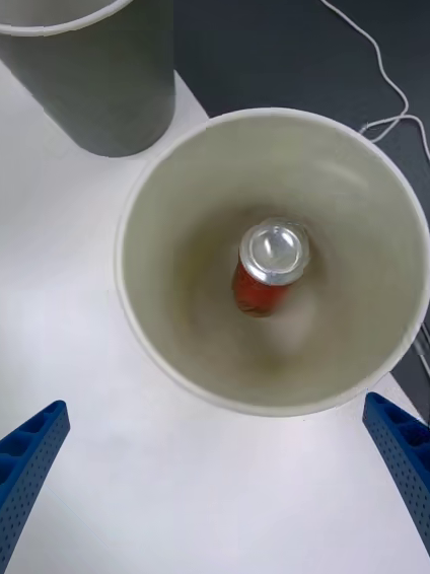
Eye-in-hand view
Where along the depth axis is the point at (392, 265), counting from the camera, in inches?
11.4 in.
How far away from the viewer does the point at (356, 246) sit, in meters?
0.334 m.
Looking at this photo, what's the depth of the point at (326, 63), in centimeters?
121.7 cm.
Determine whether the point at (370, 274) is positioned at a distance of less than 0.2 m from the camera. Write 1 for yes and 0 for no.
0
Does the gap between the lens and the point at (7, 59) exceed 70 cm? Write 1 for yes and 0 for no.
0
